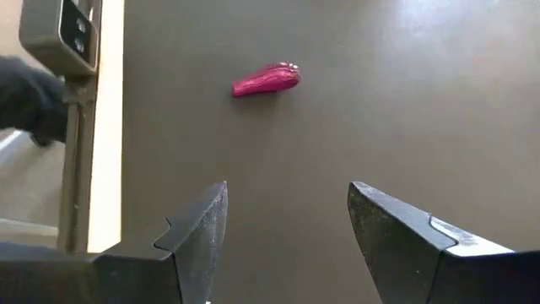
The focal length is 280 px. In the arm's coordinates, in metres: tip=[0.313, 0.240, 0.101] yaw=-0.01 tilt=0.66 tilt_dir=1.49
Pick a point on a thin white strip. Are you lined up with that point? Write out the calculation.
Thin white strip: at (105, 186)
Spot straight below the gripper: (275, 220)
Offset right in the image ≈ -0.138 m
Offset up in the image ≈ 0.025 m
Image right, in the arm's axes = (cos(yaw), sin(yaw)) = (cos(-0.01), sin(-0.01)) = (1.000, -0.010)
Image up, in the arm's axes = (-sin(yaw), cos(yaw)) = (0.010, 1.000)
Move = offset right × image right + offset up × image up = -0.138 × (1.000, -0.010) + 0.025 × (0.010, 1.000) = (-0.138, 0.026) m
New position = tip + move = (0.313, 0.240) + (-0.138, 0.026) = (0.175, 0.266) m
Length of the move = √((-0.138)² + 0.026²) = 0.140 m
Lined up (within 0.02 m)? 0.140 ≥ 0.02, so no
